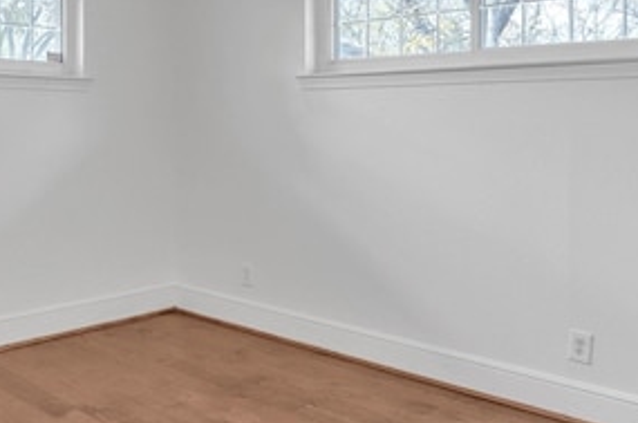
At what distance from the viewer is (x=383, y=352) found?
12.5 feet

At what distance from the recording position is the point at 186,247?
15.3 ft

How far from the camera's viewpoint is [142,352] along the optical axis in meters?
3.85

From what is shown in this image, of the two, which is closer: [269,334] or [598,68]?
[598,68]

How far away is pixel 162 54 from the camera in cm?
452

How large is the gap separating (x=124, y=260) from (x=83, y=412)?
1497mm

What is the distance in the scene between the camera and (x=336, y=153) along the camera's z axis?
391 centimetres

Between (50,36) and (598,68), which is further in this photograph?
(50,36)

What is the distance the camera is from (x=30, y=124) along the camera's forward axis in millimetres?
3818

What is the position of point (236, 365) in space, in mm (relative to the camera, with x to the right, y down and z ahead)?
(-428, 752, 3732)

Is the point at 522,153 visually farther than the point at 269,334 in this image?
No

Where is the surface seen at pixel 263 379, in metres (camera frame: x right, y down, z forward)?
(-0.28, 0.77, 3.57)

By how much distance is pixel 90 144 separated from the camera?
416cm

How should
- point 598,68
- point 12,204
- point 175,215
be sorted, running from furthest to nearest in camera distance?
point 175,215
point 12,204
point 598,68

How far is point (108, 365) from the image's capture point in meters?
3.61

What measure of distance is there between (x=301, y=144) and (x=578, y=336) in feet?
5.26

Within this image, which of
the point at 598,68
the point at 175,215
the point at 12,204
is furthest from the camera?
the point at 175,215

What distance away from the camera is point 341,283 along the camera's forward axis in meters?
3.97

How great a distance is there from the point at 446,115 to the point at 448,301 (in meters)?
0.85

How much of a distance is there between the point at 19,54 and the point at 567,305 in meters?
2.99

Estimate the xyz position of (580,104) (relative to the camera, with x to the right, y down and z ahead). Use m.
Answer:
(1.04, -0.45, 3.17)

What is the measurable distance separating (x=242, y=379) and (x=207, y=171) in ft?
4.76

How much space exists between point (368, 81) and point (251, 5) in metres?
0.93
